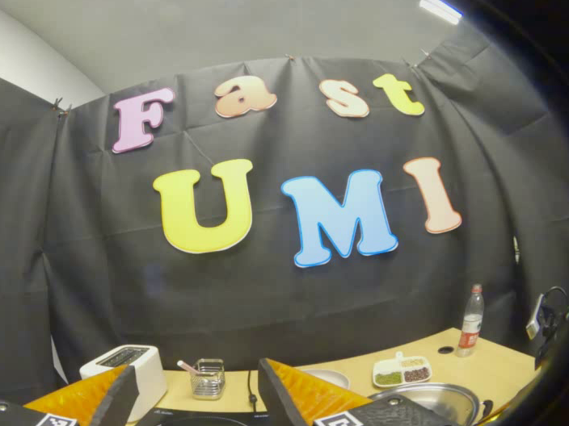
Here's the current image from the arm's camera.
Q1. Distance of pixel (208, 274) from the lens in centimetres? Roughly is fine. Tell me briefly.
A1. Its depth is about 78 cm.

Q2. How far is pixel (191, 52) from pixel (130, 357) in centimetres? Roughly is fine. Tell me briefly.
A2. Estimated: 275 cm.

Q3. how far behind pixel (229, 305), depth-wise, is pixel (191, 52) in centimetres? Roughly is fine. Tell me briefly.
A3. Pixel (191, 52) is farther by 123 cm.

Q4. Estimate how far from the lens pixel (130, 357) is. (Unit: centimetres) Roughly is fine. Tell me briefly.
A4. About 45 cm from the camera.

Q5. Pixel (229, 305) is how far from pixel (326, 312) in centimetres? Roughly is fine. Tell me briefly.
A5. Around 32 cm, point to point.

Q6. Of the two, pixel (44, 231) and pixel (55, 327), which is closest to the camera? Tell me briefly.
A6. The nearer one is pixel (55, 327).

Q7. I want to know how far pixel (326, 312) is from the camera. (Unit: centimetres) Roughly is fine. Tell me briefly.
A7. Maybe 79 cm.

